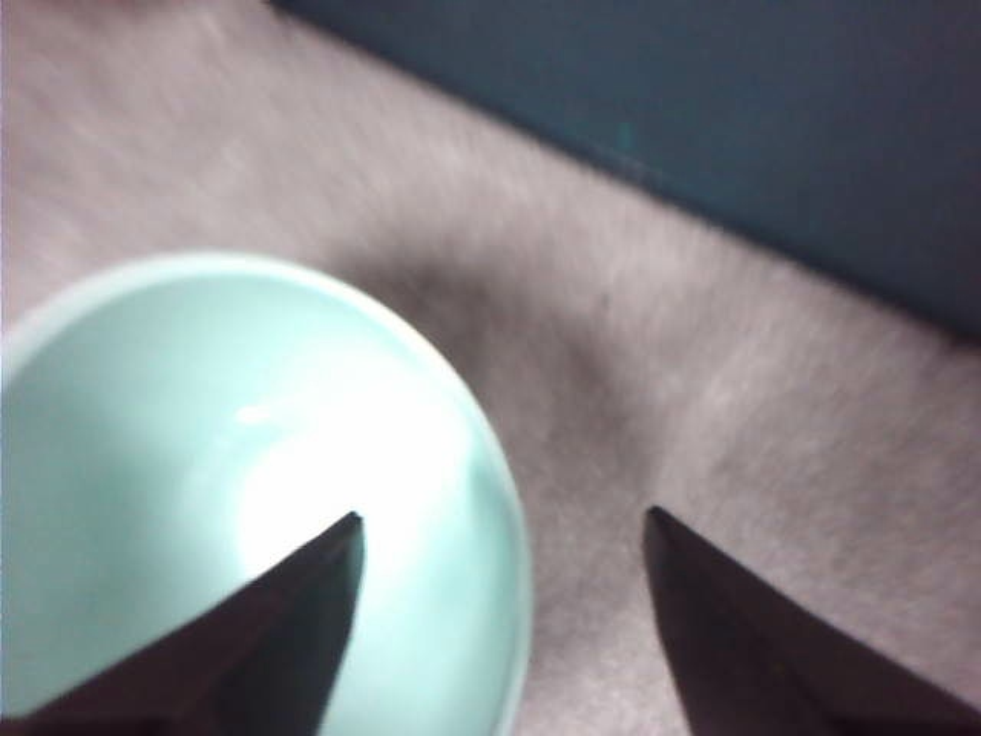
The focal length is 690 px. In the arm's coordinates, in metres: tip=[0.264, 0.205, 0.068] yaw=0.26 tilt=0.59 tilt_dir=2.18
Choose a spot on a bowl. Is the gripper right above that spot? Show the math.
Bowl: at (201, 491)
Spot straight below the gripper: (548, 522)
Offset right in the image ≈ -0.085 m
Offset up in the image ≈ 0.006 m
Image right, in the arm's axes = (cos(yaw), sin(yaw)) = (cos(0.26), sin(0.26)) = (0.966, 0.257)
Image up, in the arm's axes = (-sin(yaw), cos(yaw)) = (-0.257, 0.966)
Move = offset right × image right + offset up × image up = -0.085 × (0.966, 0.257) + 0.006 × (-0.257, 0.966) = (-0.084, -0.016) m
Goal = tip + move = (0.264, 0.205) + (-0.084, -0.016) = (0.180, 0.189) m
Length of the move = √((-0.084)² + (-0.016)²) = 0.086 m
Lined up (within 0.02 m)? 0.086 ≥ 0.02, so no
